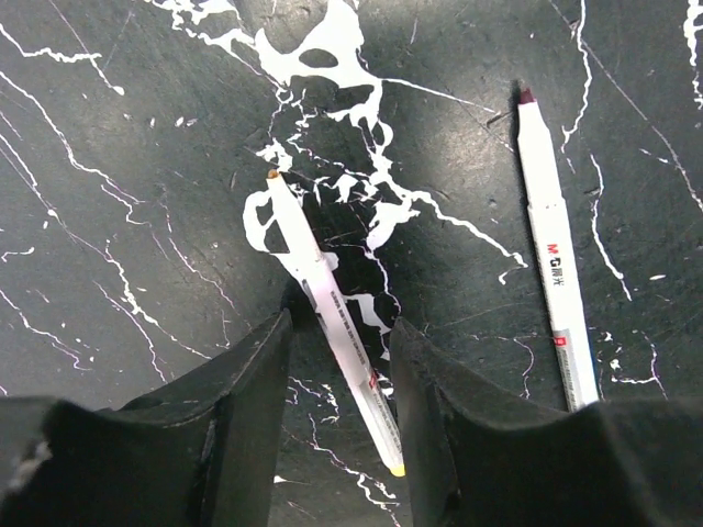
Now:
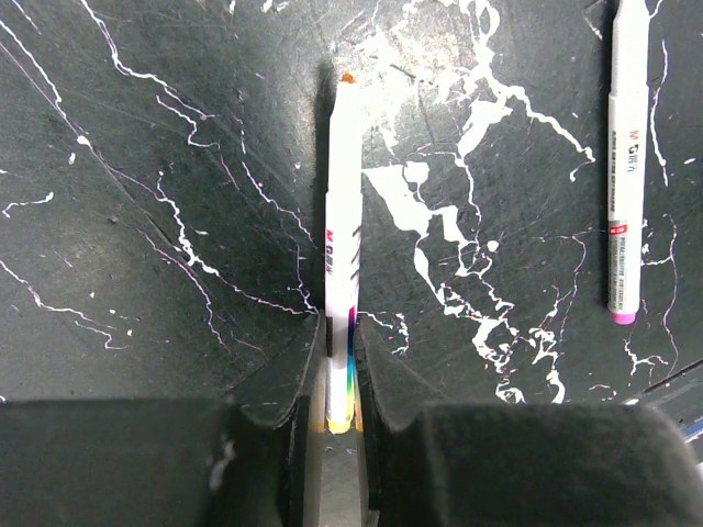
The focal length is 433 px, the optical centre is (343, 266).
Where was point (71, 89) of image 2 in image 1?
[43, 177]
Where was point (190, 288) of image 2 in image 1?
[136, 332]
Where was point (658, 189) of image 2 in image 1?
[619, 303]
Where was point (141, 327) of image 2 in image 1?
[100, 356]
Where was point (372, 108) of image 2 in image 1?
[277, 203]
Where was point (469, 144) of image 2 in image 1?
[377, 240]
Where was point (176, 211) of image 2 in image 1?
[121, 270]
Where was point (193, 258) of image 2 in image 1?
[137, 308]
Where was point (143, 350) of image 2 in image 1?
[103, 375]
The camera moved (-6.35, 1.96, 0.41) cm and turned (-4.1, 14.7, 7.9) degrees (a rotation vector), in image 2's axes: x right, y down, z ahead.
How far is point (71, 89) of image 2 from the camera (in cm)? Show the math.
In image 1: (43, 177)
Lens distortion: small
Without the rotation = (43, 177) rotated by (4.1, -14.7, -7.9) degrees = (-186, 179)
Disparity in x = -186 - 71 = -257 px
Pixels from centre = -186 - 343 = -529 px
Depth = (focal length * move right - pixels from centre * move ahead) / disparity = (433 * (-6.35) - (-529) * 0.41) / (-257) = (-2749.55 - (-216.89)) / (-257) = -2532.66 / (-257) = 9.9 cm
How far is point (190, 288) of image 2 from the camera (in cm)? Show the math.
In image 1: (136, 332)
Lens distortion: small
Without the rotation = (136, 332) rotated by (4.1, -14.7, -7.9) degrees = (-8, 350)
Disparity in x = -8 - 190 = -198 px
Pixels from centre = -8 - 343 = -351 px
Depth = (focal length * move right - pixels from centre * move ahead) / disparity = (433 * (-6.35) - (-351) * 0.41) / (-198) = (-2749.55 - (-143.91)) / (-198) = -2605.64 / (-198) = 13.2 cm
